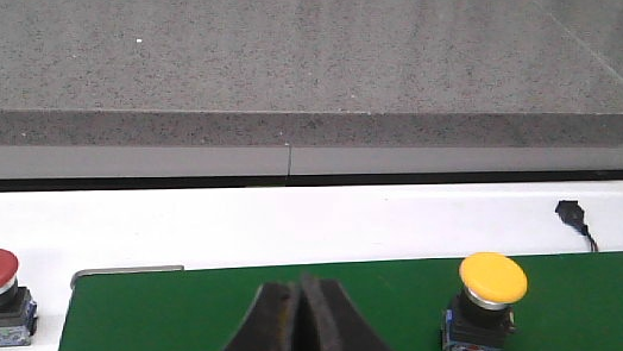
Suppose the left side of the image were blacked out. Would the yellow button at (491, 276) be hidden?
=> no
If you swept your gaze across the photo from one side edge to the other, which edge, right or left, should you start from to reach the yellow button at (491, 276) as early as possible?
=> right
